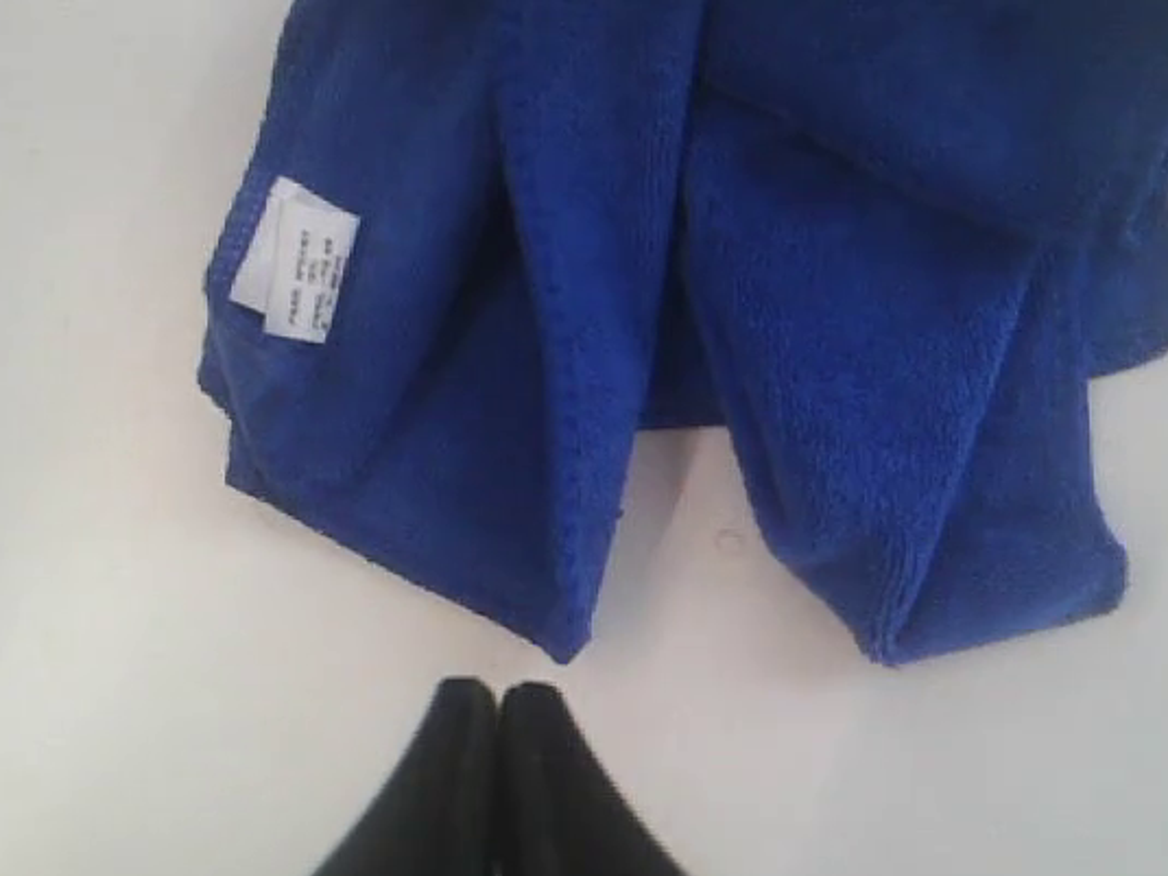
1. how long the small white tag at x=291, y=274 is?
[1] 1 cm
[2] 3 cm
2
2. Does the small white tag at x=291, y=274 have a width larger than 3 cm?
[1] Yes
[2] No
2
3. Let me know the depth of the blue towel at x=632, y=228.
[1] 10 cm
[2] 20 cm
2
